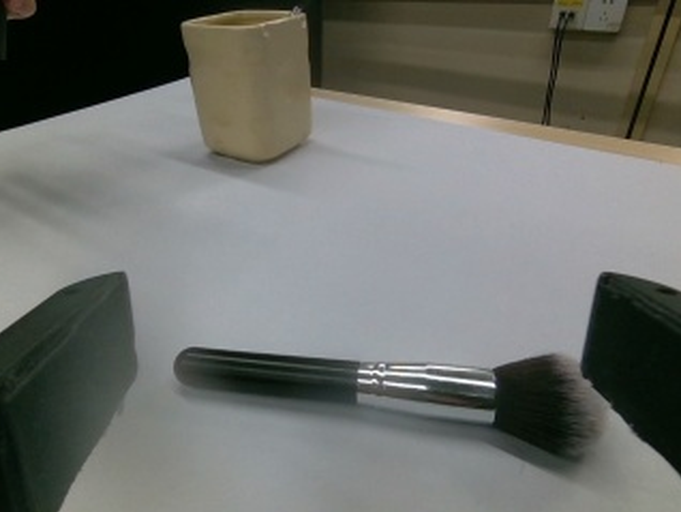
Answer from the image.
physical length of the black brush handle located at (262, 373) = 0.08 meters
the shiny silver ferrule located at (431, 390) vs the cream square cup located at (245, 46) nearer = The shiny silver ferrule
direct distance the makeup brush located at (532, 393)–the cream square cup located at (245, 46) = 0.30 meters
